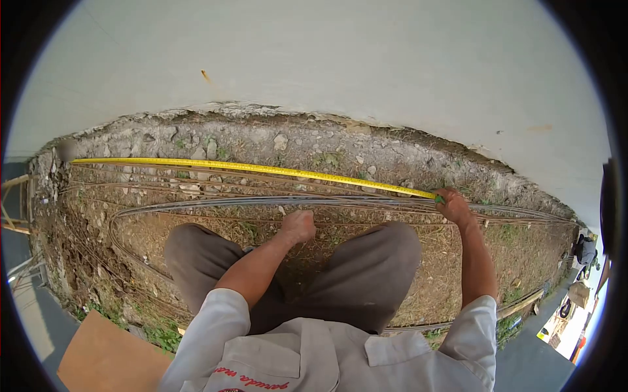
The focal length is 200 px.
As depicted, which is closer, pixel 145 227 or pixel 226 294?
pixel 226 294

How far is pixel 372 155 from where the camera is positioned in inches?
26.30

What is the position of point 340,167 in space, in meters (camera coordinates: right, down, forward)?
(0.109, -0.140, 0.682)

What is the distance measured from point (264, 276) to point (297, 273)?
1.158ft

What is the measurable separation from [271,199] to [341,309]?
1.439 feet

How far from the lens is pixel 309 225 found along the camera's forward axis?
53.8 cm

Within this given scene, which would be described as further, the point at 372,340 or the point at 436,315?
the point at 436,315

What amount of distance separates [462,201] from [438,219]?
30.3cm

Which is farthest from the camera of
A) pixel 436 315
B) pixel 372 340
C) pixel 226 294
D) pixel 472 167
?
pixel 436 315

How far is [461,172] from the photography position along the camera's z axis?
67.3 centimetres

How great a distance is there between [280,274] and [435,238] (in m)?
0.655

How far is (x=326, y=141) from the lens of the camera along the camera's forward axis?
663 millimetres

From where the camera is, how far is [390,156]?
2.186ft

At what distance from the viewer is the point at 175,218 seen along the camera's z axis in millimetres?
683

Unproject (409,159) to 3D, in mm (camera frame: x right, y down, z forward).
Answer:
(375, -182, 670)

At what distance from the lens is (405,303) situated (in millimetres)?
752

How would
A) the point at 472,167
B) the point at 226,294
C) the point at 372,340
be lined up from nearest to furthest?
the point at 372,340, the point at 226,294, the point at 472,167

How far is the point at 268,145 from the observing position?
67.0 cm

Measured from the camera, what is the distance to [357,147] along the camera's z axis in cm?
66.1

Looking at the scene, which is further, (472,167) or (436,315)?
(436,315)

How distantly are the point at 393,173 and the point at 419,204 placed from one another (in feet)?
0.522

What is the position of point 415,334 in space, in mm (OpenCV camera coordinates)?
(167, 198, 239)

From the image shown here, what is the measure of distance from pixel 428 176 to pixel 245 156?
69.9 centimetres
